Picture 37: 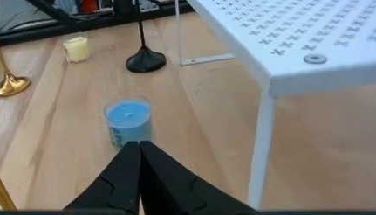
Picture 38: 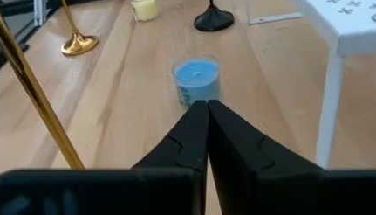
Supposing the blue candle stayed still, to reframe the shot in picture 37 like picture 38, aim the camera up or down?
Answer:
down
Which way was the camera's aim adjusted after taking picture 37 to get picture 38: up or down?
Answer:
down
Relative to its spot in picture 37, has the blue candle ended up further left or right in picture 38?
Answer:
right
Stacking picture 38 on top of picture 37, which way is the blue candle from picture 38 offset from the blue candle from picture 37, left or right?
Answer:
right
